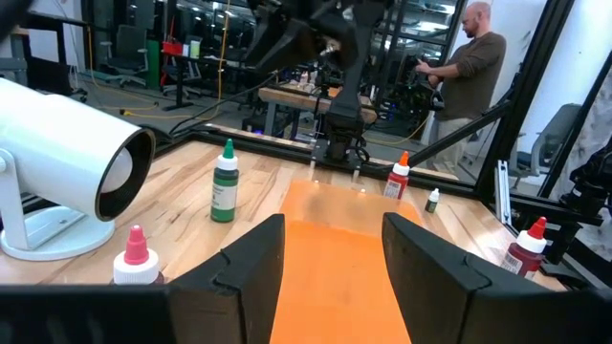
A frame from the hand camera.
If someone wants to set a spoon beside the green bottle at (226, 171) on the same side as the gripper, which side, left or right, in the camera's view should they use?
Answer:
right
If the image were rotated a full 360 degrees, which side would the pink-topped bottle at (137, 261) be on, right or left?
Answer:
left
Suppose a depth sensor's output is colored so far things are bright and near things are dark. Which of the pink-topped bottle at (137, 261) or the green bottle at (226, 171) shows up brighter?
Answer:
the green bottle
